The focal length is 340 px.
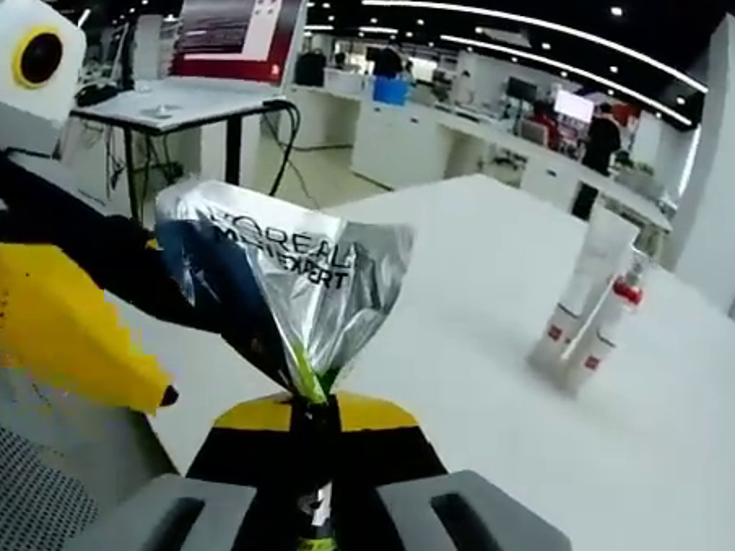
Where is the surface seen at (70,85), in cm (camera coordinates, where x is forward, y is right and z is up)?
(9.2, -13.0, 8.3)

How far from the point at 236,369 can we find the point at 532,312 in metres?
0.39

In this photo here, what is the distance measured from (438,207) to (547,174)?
1800mm

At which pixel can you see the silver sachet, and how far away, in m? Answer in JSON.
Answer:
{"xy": [290, 286], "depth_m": 0.105}

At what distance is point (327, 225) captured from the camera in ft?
0.41

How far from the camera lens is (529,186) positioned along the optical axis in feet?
7.10

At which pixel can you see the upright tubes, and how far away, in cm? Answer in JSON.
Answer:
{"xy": [589, 291], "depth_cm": 30.9}

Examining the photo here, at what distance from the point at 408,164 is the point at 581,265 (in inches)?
106.51

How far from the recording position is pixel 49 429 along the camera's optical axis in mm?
162

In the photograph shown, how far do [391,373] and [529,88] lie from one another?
5.73 meters

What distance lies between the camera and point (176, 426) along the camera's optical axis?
0.21m

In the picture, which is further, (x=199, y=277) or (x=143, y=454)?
(x=143, y=454)

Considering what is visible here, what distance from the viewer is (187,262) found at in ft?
0.33

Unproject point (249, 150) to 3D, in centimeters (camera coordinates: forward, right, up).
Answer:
(192.5, -71.4, 77.0)

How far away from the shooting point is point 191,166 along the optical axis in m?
1.79

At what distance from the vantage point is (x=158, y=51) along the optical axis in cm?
364.9

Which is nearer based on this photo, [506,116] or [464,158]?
[464,158]

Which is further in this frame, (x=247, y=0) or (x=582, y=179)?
(x=582, y=179)

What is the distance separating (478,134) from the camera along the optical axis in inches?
95.03

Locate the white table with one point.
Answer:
(670, 444)
